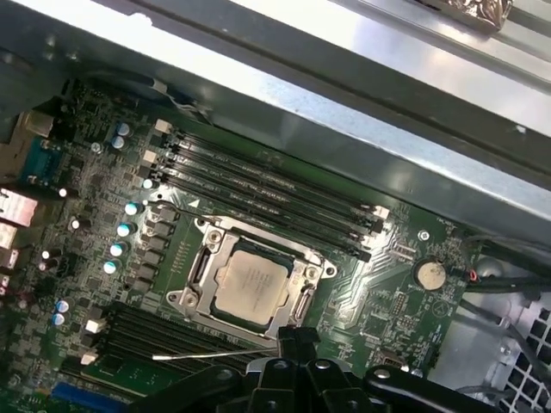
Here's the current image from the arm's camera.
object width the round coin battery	2.4 centimetres
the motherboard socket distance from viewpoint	23.0 centimetres
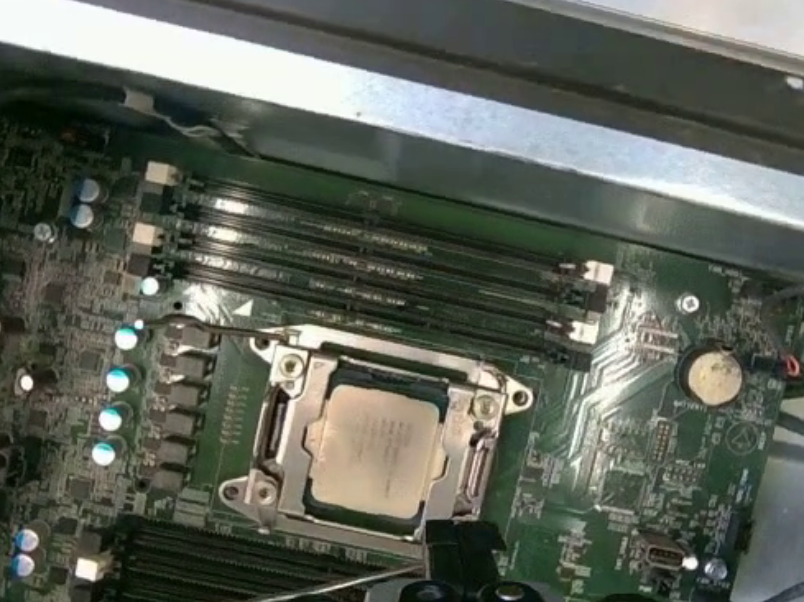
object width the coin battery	2.4 centimetres
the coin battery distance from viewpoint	23.5 centimetres
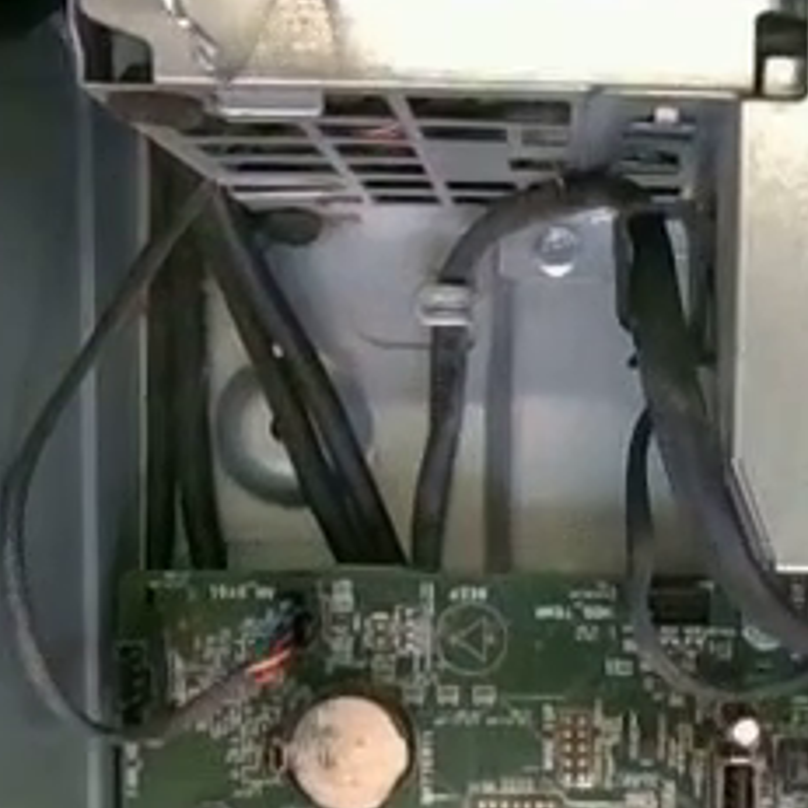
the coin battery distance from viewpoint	23.6 centimetres
